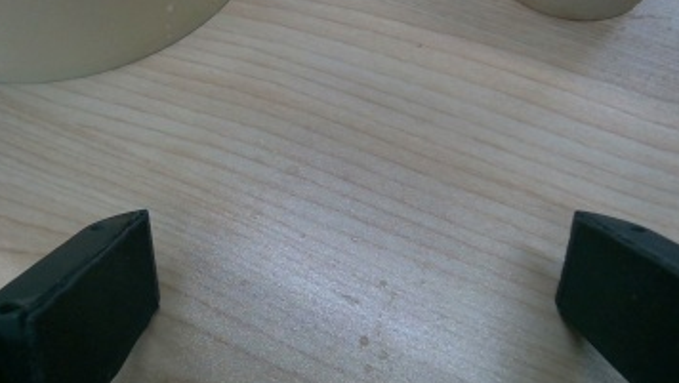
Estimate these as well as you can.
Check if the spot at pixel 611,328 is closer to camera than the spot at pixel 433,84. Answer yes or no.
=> Yes.
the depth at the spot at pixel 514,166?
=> About 116 millimeters.
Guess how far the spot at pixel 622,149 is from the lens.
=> About 119 millimeters.
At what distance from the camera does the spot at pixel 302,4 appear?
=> About 142 millimeters.
